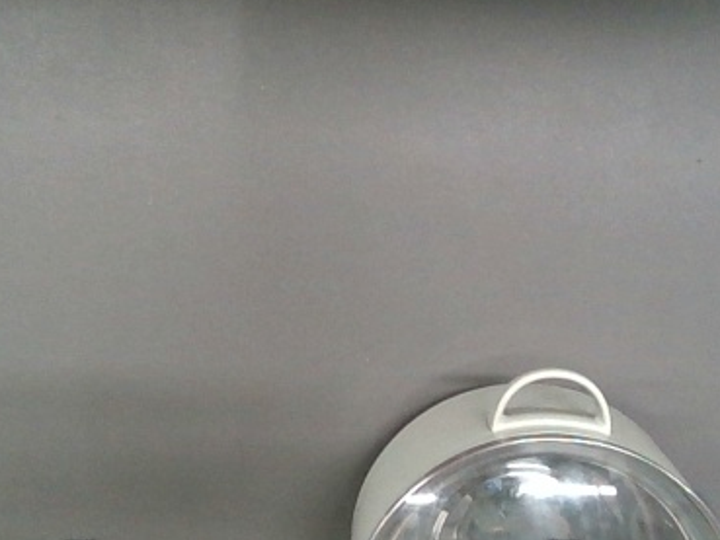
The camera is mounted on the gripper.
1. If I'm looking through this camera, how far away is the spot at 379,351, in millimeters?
It's about 572 mm away.
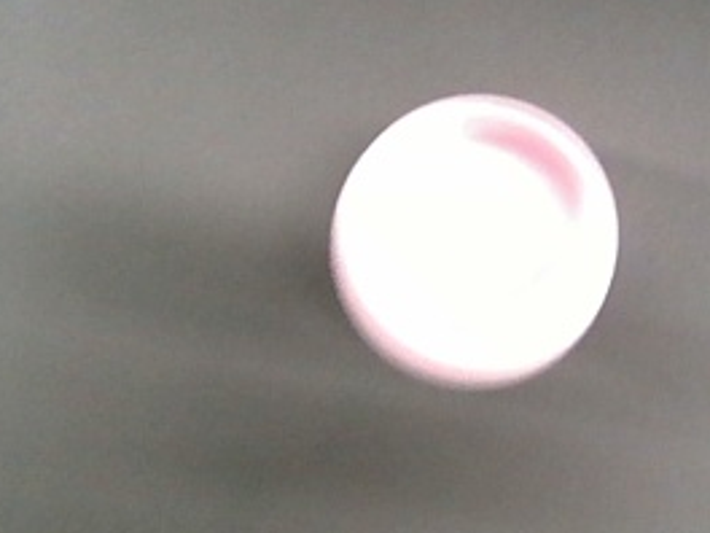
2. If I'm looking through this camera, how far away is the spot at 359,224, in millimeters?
It's about 288 mm away.
